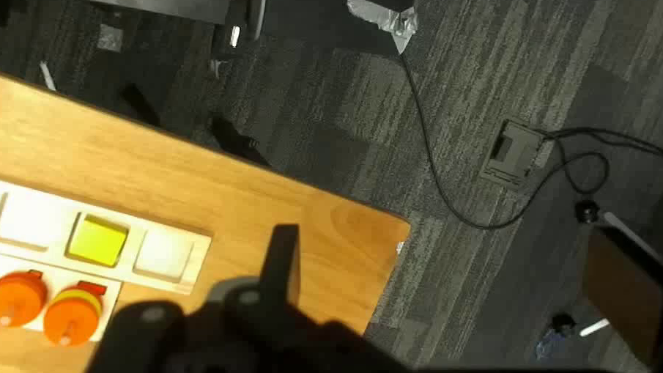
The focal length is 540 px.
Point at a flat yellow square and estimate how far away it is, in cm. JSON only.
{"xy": [98, 242], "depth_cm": 40.6}
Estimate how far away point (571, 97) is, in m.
1.570
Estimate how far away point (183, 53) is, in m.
1.232
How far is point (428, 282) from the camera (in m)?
1.572
